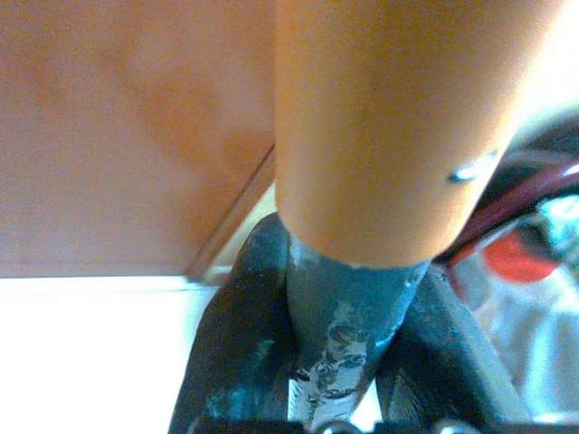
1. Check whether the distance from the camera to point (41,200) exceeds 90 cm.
no
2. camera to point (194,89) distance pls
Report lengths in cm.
It's roughly 48.5 cm from the lens.
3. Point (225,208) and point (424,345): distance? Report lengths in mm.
I'd say 732 mm.
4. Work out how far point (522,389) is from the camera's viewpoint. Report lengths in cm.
About 74.0 cm.
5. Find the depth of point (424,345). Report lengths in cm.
5.9 cm or so.
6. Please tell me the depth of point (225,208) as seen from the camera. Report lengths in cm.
Close to 77.1 cm.
